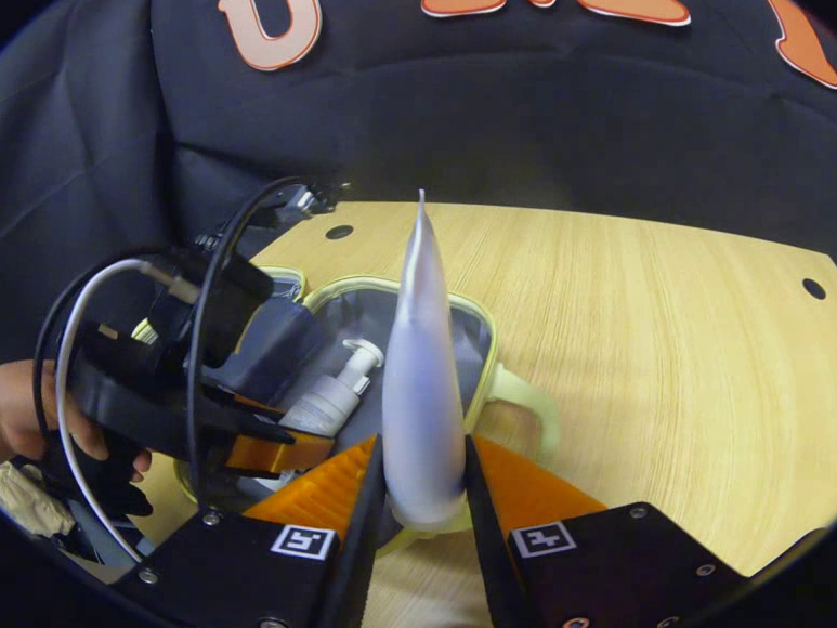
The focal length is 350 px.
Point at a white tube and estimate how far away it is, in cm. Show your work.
Pixel: (421, 403)
Opposite edges: (386, 360), (454, 360)
Apparent size = 454 − 386 = 68 px
True size ≈ 2.4 cm
Distance = focal length × true size / apparent size = 350 × 2.4 / 68 = 12.4 cm
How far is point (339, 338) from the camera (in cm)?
37.6
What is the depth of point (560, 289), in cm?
40.8
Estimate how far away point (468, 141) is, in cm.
49.2
